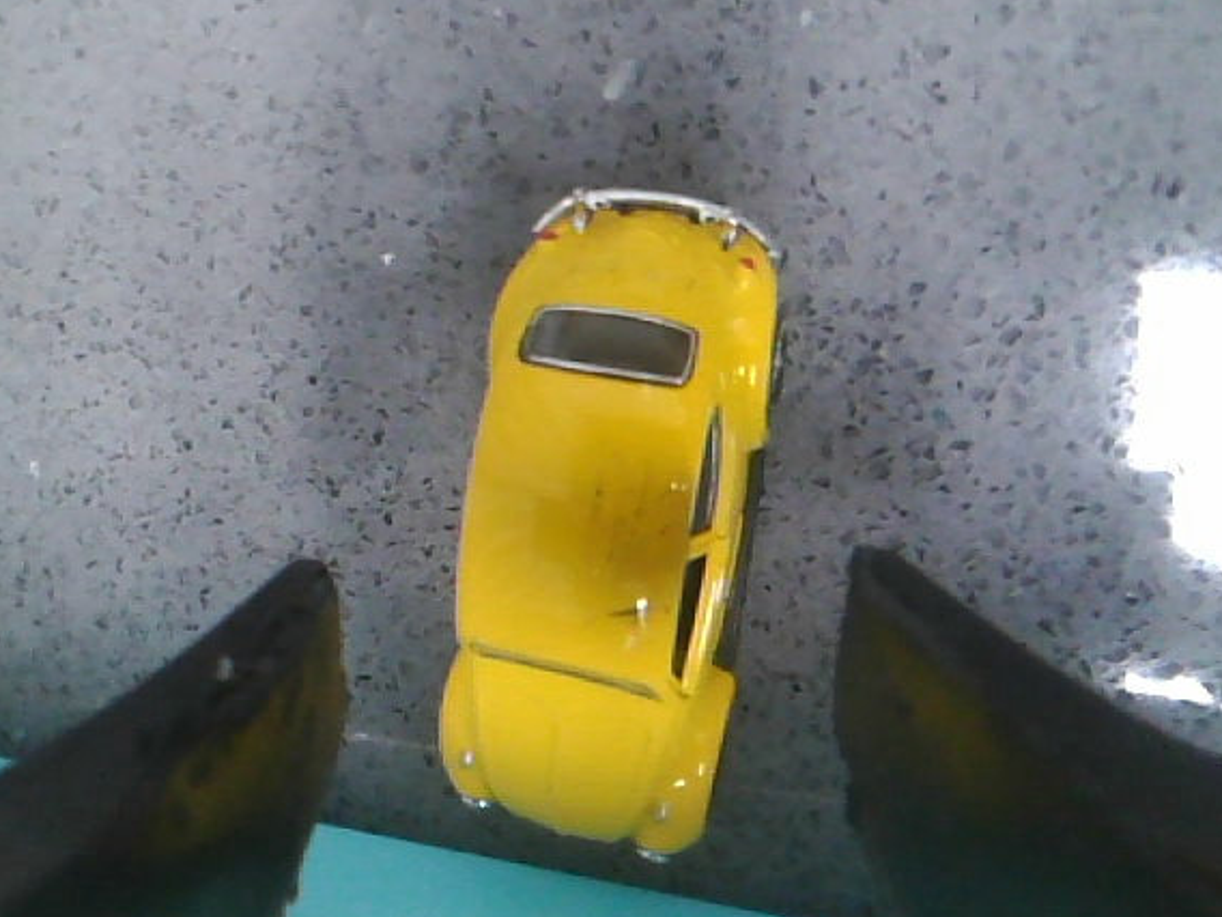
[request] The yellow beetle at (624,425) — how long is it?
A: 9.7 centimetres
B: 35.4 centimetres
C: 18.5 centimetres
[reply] A: 9.7 centimetres
